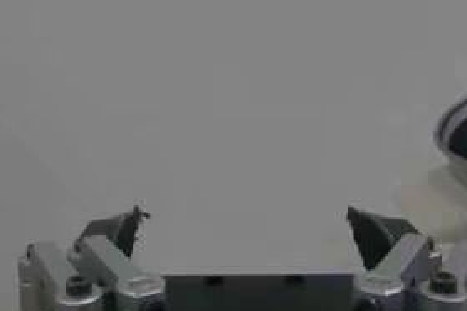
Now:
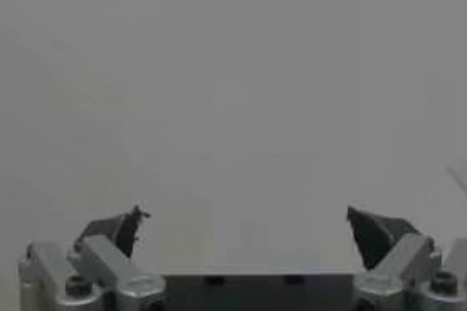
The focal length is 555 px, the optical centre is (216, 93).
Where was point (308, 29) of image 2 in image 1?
[268, 52]
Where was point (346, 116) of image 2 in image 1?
[306, 138]
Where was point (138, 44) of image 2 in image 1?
[100, 64]
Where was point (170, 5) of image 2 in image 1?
[132, 26]
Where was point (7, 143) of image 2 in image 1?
out of view
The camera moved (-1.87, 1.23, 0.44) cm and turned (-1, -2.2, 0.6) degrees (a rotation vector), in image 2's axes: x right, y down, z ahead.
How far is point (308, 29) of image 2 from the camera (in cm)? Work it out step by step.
Match in image 1: (268, 52)
Lens distortion: small
With the camera's turn undone = (268, 52) rotated by (1, 2.2, -0.6) degrees = (289, 41)
Shift in x = 289 − 308 = -19 px
Pixels from centre = 289 − 216 = 73 px
Depth = (focal length × move right − pixels from centre × move ahead) ÷ shift = (555 × (-1.87) − 73 × 0.44) ÷ (-19) = (-1037.85 − 32.12) ÷ (-19) = -1069.97 ÷ (-19) = 56.3 cm
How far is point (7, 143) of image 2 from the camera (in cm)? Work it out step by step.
Match in image 1: out of view, so can't triangulate
Depth by eye ≈ 61.9 cm
